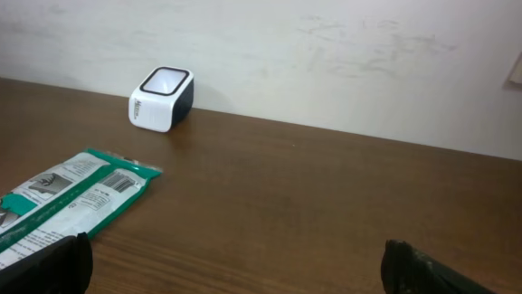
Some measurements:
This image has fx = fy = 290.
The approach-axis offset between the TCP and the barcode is 9.8 inches.
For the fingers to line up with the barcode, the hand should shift 5.6 inches to the left.
